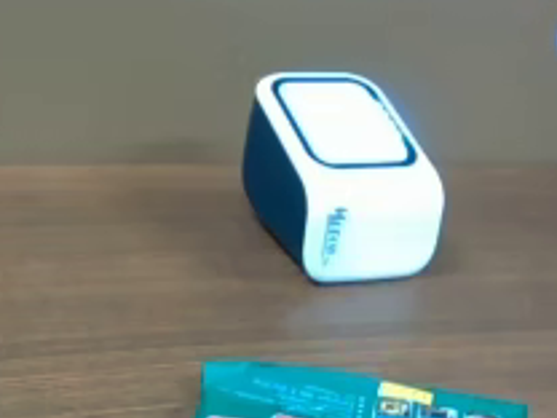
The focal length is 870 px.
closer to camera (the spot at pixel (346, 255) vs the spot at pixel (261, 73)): spot at pixel (346, 255)
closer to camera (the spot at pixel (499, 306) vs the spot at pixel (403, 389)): spot at pixel (403, 389)
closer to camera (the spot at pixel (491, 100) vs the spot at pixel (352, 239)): spot at pixel (352, 239)
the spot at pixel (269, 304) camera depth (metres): 0.48
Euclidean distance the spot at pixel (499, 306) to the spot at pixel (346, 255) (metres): 0.09
